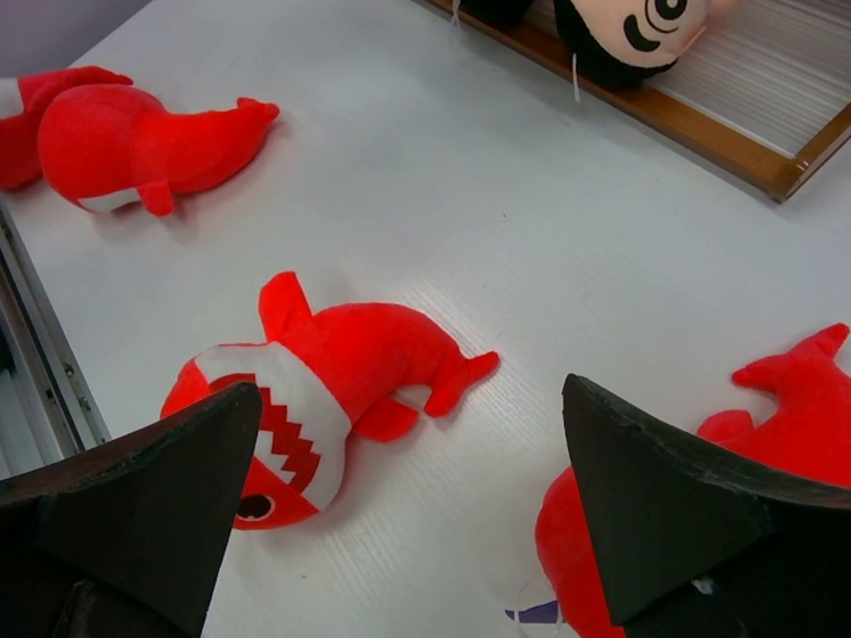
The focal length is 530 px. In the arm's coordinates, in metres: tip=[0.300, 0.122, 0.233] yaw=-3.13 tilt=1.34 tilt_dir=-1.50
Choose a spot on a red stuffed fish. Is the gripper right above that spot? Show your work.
Red stuffed fish: pixel (113, 152)
Spot straight below the gripper: (497, 496)
Offset right in the picture ≈ -0.305 m
Offset up in the picture ≈ 0.286 m
Picture right, in the arm's axes = (cos(yaw), sin(yaw)) = (cos(-3.13), sin(-3.13)) = (-1.000, -0.012)
Picture up, in the arm's axes = (-sin(yaw), cos(yaw)) = (0.012, -1.000)
Move = offset right × picture right + offset up × picture up = -0.305 × (-1.000, -0.012) + 0.286 × (0.012, -1.000) = (0.308, -0.282) m
Goal = tip + move = (0.300, 0.122) + (0.308, -0.282) = (0.608, -0.160) m
Length of the move = √(0.308² + (-0.282)²) = 0.418 m
Lined up (within 0.02 m)? 0.418 ≥ 0.02, so no
